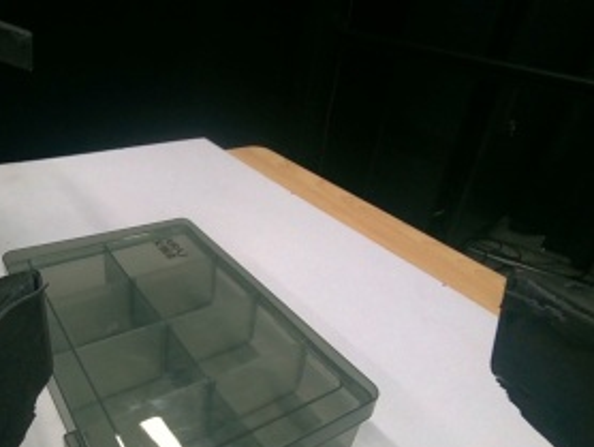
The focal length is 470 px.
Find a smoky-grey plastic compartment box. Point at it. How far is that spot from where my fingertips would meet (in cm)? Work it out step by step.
Where the fingertips would meet: at (266, 283), depth ~ 11.2 cm
Smoky-grey plastic compartment box: at (212, 403), depth ~ 22.0 cm
Ahead = object depth - fingertip depth = 22.0 - 11.2 = 10.8 cm
Right of the fingertips ~ -1.7 cm
Down from the fingertips ~ 6.3 cm
Total distance = sqrt(ahead**2 + right**2 + down**2) = sqrt(10.8**2 + (-1.7)**2 + 6.3**2) = 12.6 cm
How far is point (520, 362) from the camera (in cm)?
8.0
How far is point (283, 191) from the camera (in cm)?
52.9
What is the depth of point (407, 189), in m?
1.58
